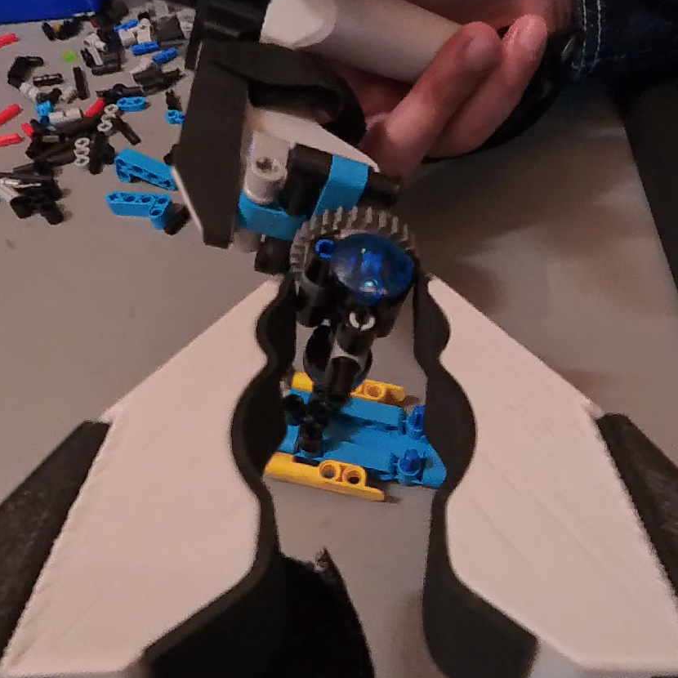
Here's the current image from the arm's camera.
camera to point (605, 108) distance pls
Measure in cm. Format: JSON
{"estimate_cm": 31.7}
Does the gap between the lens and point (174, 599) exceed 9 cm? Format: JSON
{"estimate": false}
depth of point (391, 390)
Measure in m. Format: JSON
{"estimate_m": 0.223}
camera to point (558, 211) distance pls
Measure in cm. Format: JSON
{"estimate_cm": 27.9}
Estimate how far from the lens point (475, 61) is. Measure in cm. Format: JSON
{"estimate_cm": 21.2}
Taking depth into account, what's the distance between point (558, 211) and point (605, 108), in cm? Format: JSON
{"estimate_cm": 7.9}
